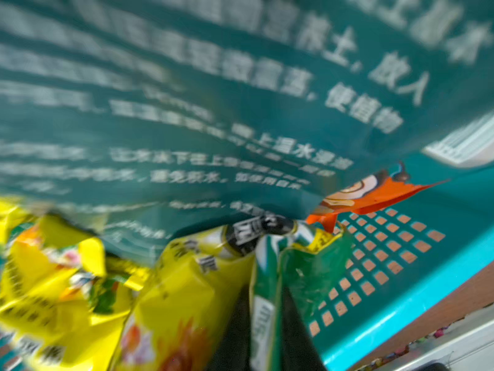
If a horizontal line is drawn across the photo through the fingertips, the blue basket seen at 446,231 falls above it.
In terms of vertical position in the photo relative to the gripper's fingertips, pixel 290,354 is further down.
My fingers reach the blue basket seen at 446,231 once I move 114 mm right, 6 mm up and 40 mm forward.
